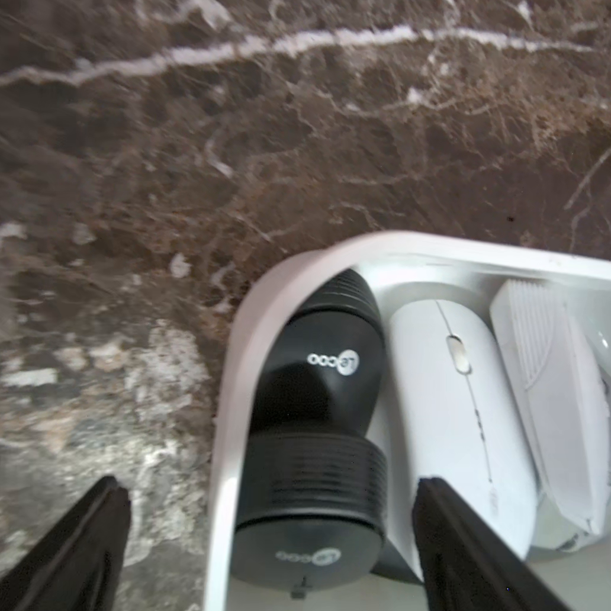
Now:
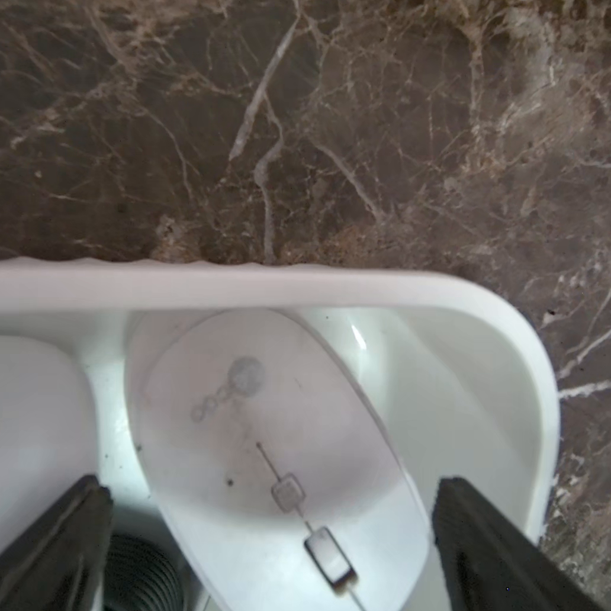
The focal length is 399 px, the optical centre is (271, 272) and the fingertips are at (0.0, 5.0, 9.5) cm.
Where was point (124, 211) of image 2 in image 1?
[512, 221]
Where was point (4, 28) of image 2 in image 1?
[498, 113]
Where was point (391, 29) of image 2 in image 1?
out of view
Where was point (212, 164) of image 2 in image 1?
[555, 209]
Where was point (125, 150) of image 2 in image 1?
[522, 188]
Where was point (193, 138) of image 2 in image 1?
[552, 192]
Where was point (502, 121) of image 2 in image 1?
out of view
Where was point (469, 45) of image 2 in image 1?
out of view
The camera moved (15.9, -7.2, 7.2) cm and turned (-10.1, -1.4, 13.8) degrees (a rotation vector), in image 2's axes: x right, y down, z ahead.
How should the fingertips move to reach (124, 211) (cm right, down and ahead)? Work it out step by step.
Same point in image 1: (512, 221)
Lens distortion: small
With the camera's turn undone = (512, 221) rotated by (10.1, 1.4, -13.8) degrees = (509, 84)
Shift in x = 509 - 124 = 385 px
Pixels from centre = 509 - 271 = 238 px
Depth = (focal length * move right - pixels from centre * move ahead) / shift = (399 * 15.9 - 238 * 7.2) / 385 = (6344.1 - 1713.6) / 385 = 4630.5 / 385 = 12.0 cm
Right of the camera = (x - centre x) * depth / focal length = (124 - 271) * 12.0 / 399 = -4.4 cm
Down from the camera = (y - centre y) * depth / focal length = (211 - 272) * 12.0 / 399 = -1.8 cm
From the fingertips = (right, down, depth) - fingertips = (-4.4, -1.8, 12.0) - (0.0, 5.0, 9.5) = (-4.4, -6.8, 2.5) cm
Is that point where the fingertips would close? no
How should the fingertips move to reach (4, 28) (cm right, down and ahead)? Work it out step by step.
Same point in image 1: (498, 113)
Lens distortion: small
With the camera's turn undone = (498, 113) rotated by (10.1, 1.4, -13.8) degrees = (477, -38)
Shift in x = 477 - 4 = 473 px
Pixels from centre = 477 - 271 = 206 px
Depth = (focal length * move right - pixels from centre * move ahead) / shift = (399 * 15.9 - 206 * 7.2) / 473 = (6344.1 - 1483.2) / 473 = 4860.9 / 473 = 10.3 cm
Right of the camera ≈ -6.9 cm
Down from the camera ≈ -5.9 cm
From the fingertips = (right, down, depth) - fingertips = (-6.9, -5.9, 10.3) - (0.0, 5.0, 9.5) = (-6.9, -10.9, 0.8) cm
Is that point where the fingertips would close? no
